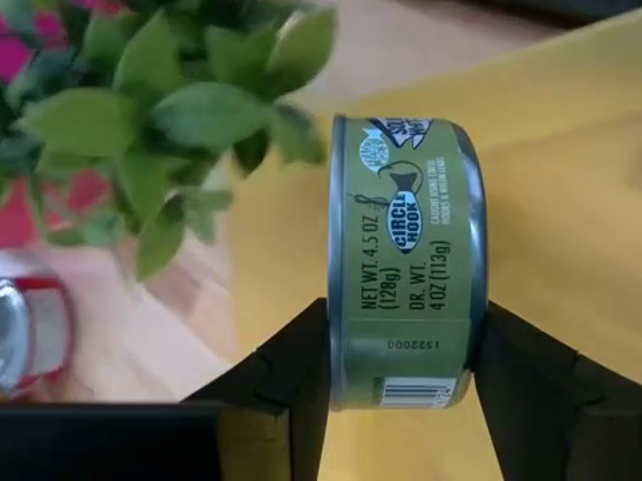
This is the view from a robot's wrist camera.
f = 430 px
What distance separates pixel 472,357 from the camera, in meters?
In this image, the depth of pixel 472,357 is roughly 0.090m.
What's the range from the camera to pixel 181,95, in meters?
In this image, the depth of pixel 181,95 is roughly 0.111m.
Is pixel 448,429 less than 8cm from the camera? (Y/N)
N
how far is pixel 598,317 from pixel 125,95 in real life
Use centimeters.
Pixel 598,317 lies at a distance from pixel 125,95 of about 17.6cm.
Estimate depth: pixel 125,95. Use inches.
From the viewpoint of this photo, pixel 125,95 is 4.3in away.
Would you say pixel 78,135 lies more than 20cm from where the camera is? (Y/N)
N
